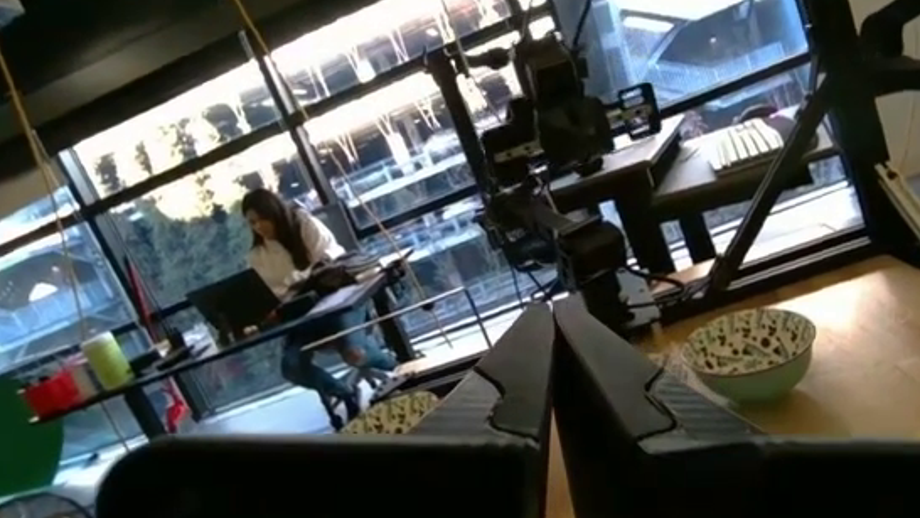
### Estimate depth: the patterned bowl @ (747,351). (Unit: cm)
56.4 centimetres

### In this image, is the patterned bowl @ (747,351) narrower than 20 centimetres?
yes

